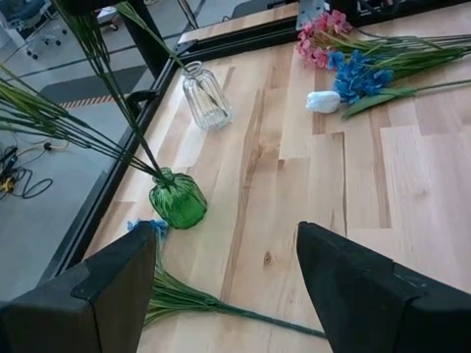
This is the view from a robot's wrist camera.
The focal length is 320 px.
Measuring distance in pixels from the image's bottom edge, which of the green vase or the white bud is farther?
A. the green vase B. the white bud
B

Reading the photo as a north-up map, which of the white bud or the green vase would you reach first when walking in from its southern edge?
A. the green vase B. the white bud
A

Which way, right or left in the image, would the white bud be shoved if the green vase were pushed straight into it?
A. right B. left
A

Which vertical line of a 3x3 composition grid lies closer to the white bud: right or left?
A. left B. right
B

To push the green vase away from the gripper, which side of it should your hand go on, left or right, as seen from the camera?
A. right B. left
A

